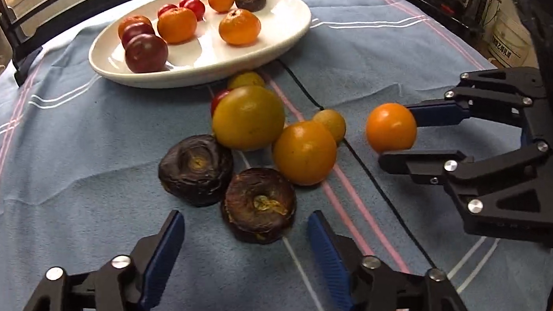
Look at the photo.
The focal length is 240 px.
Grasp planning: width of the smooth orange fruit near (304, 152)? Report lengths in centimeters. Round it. 3 cm
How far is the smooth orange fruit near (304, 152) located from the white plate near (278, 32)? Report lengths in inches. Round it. 7 in
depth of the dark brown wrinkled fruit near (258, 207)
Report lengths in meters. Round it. 0.12 m
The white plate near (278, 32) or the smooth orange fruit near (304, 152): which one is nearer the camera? the smooth orange fruit
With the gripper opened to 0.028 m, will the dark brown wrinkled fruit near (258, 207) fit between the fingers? no
